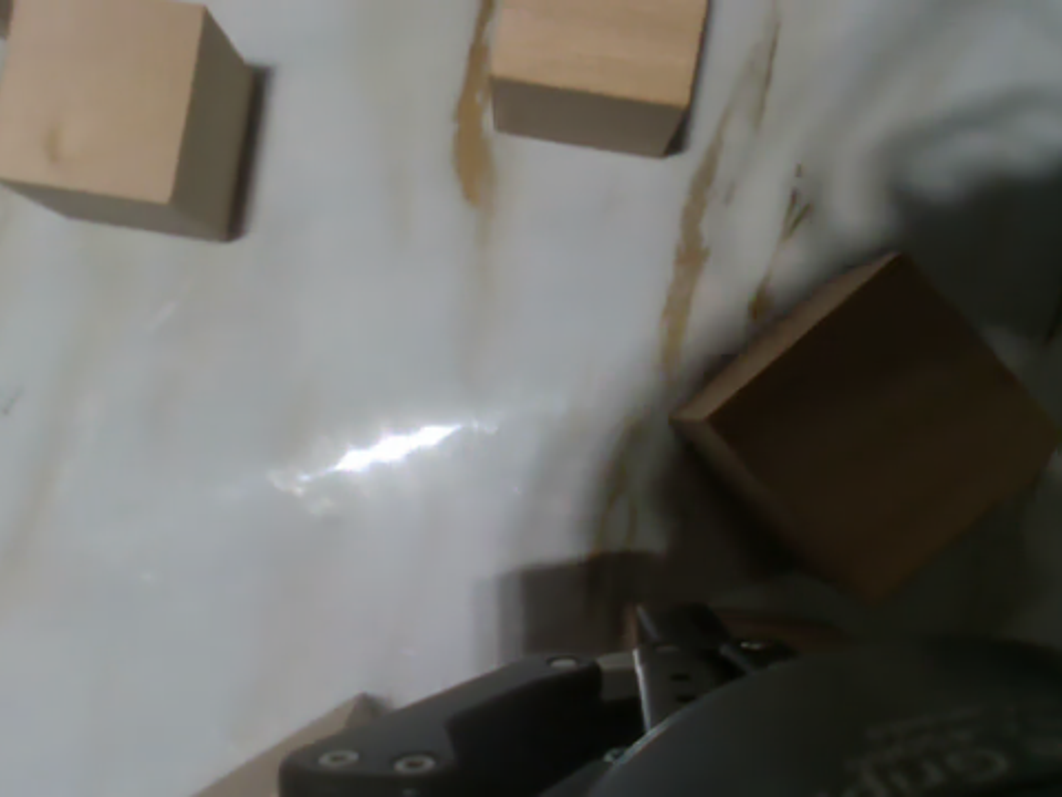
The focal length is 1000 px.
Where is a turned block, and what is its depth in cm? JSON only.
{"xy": [120, 122], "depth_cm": 24.9}
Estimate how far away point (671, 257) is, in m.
0.294
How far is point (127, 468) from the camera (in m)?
0.294
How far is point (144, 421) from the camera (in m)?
0.295
